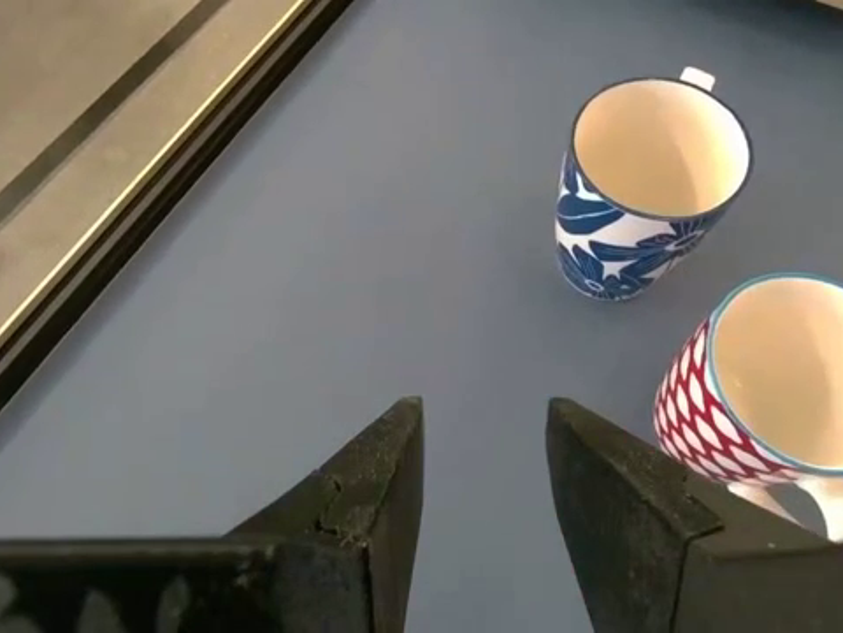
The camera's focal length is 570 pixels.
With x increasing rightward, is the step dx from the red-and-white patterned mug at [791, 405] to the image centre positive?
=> No
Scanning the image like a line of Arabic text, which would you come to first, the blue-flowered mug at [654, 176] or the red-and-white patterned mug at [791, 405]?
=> The red-and-white patterned mug
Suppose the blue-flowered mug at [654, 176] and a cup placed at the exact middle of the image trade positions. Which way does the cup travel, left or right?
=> Right
